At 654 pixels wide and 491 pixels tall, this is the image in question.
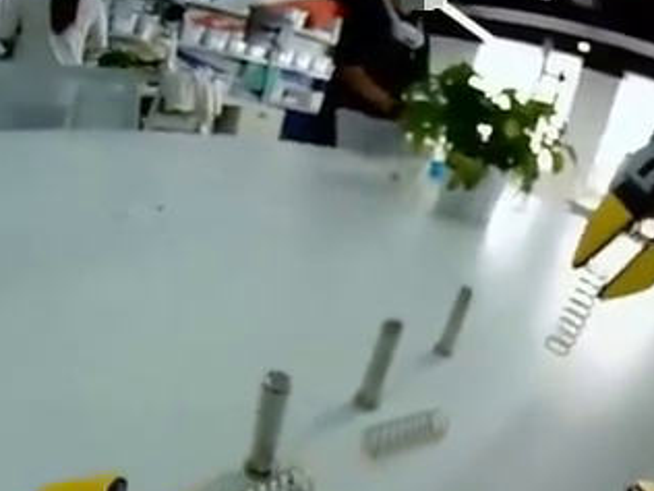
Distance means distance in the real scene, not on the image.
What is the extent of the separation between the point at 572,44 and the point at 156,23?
4721mm

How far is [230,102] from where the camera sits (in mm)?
2993

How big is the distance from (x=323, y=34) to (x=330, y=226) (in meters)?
4.810

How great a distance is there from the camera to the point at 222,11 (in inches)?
173.26

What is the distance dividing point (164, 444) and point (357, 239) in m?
0.421

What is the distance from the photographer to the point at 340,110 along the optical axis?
152.9 cm

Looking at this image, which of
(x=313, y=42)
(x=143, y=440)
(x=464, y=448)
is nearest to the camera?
(x=143, y=440)

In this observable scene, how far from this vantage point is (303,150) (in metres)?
1.320

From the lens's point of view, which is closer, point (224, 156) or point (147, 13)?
point (224, 156)

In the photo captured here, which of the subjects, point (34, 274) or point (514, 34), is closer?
point (34, 274)

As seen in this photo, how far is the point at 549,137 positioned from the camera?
0.844 m

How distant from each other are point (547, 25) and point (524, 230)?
4.545 m

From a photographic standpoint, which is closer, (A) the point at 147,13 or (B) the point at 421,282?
(B) the point at 421,282

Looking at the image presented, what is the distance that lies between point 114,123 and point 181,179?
542mm

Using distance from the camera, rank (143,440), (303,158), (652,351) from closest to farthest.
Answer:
(143,440) < (652,351) < (303,158)

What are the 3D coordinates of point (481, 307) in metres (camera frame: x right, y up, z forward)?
(0.167, -0.067, 0.452)

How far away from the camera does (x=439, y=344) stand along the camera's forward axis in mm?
341

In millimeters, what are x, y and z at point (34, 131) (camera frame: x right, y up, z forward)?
(-703, 281, 848)

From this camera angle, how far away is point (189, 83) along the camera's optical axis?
2628 mm

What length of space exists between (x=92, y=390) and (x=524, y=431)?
10.87 inches

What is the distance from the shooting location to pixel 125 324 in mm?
278

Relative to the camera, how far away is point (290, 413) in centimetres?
23.7

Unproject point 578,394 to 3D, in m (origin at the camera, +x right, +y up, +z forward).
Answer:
(0.214, -0.126, 0.315)
